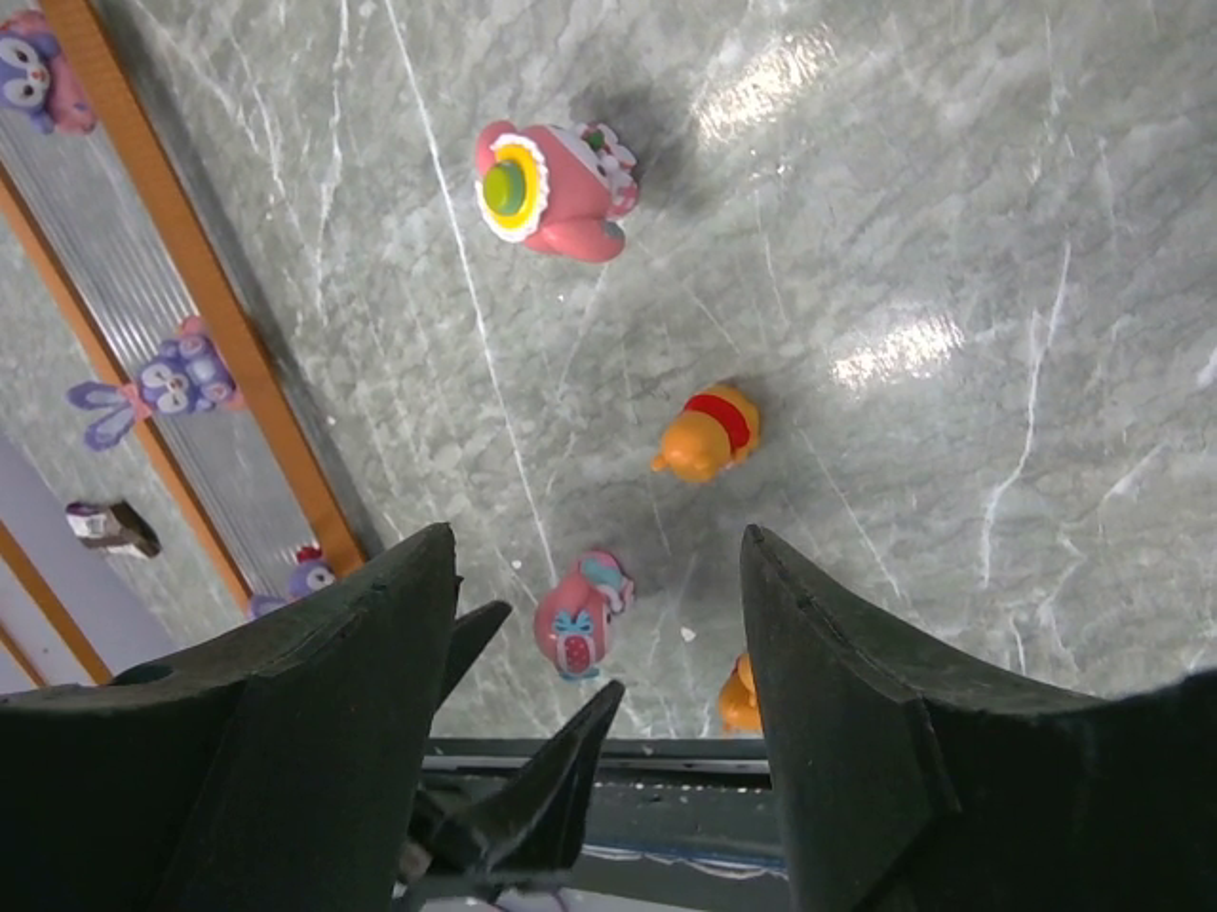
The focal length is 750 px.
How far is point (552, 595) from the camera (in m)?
0.36
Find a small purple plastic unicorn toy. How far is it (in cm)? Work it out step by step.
Position in the image: (183, 380)
Edges: (91, 424), (221, 359)
Apparent size = √((221 - 91)² + (424 - 359)²) = 145 px
Physical size ≈ 8.1 cm
Distance from the camera = focal length × physical size / apparent size = 750 × 8.1 / 145 = 41.9 cm
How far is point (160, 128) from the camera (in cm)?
39.2
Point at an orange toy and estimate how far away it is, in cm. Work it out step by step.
Position in the image: (712, 436)
Edges: (681, 415), (730, 465)
Apparent size = √((730 - 681)² + (465 - 415)²) = 70 px
Physical size ≈ 2.6 cm
Distance from the camera = focal length × physical size / apparent size = 750 × 2.6 / 70 = 27.9 cm
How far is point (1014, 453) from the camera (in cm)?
25.6
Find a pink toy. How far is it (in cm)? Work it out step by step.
Position in the image: (556, 189)
Edges: (555, 253), (558, 127)
Apparent size = √((558 - 555)² + (253 - 127)²) = 126 px
Physical size ≈ 3.9 cm
Distance from the camera = focal length × physical size / apparent size = 750 × 3.9 / 126 = 23.2 cm
